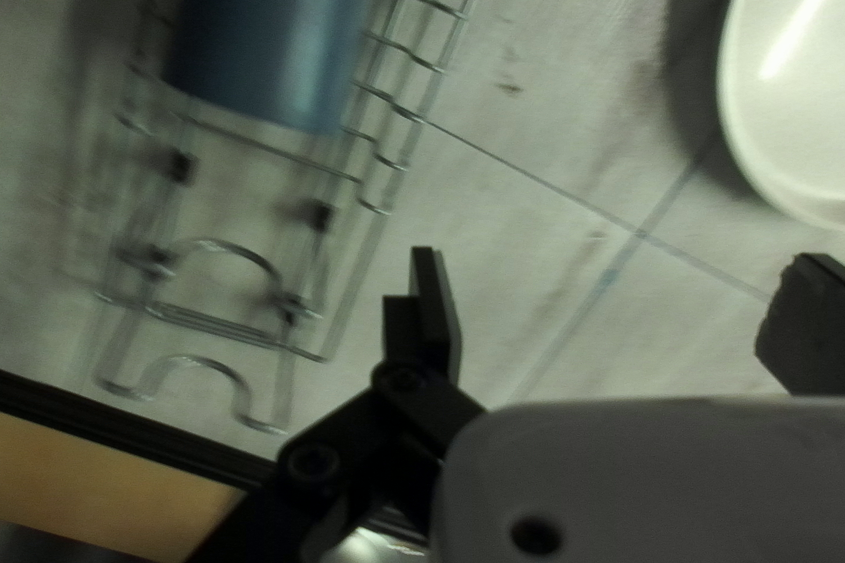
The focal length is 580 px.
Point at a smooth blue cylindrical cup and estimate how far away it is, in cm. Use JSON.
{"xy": [265, 42], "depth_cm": 24.1}
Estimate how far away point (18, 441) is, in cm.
45.0
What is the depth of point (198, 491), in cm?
47.8
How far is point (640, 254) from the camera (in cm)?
39.0
